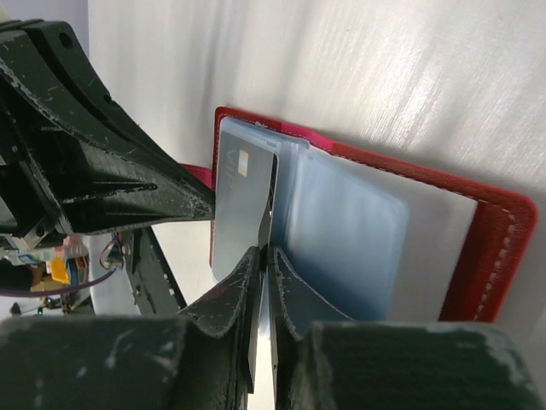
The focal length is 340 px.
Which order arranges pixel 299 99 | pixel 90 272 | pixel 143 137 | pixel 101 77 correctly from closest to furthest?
pixel 299 99, pixel 143 137, pixel 101 77, pixel 90 272

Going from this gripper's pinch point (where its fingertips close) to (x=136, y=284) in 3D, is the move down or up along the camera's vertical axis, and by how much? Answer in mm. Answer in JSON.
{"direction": "down", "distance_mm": 72}

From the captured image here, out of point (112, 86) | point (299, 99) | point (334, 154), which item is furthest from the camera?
point (112, 86)

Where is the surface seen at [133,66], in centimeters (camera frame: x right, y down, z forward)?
(-14.2, -14.4, 33.8)

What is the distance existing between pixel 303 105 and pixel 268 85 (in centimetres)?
2.7

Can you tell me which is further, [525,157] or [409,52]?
[409,52]

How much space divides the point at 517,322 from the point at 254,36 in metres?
0.151

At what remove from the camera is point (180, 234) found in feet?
0.901

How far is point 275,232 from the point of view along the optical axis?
0.446 feet

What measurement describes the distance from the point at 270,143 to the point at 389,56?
5.2cm

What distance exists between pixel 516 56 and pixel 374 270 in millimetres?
62

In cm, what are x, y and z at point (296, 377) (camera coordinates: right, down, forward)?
(0.3, 2.3, 4.5)

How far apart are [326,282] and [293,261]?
0.75 inches

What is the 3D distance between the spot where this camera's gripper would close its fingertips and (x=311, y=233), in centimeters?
3.6

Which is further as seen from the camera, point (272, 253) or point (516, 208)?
point (272, 253)

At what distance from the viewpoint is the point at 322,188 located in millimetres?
114

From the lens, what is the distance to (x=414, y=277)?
9.6 centimetres

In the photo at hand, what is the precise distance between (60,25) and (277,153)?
0.413ft

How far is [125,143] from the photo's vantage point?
0.548 feet

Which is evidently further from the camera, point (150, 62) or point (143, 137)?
point (150, 62)

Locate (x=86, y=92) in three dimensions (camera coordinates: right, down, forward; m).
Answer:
(-0.092, -0.057, 0.163)

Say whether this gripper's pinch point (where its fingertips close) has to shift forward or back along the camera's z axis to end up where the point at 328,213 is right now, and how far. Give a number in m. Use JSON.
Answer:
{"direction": "back", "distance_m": 0.037}

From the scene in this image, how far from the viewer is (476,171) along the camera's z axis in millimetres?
84

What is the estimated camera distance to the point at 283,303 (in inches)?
3.31

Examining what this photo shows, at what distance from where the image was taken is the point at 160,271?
0.332 metres

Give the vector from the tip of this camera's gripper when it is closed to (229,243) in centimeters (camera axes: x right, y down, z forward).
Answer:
(-1.9, -0.2, 2.5)

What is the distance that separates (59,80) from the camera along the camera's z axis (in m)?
0.157
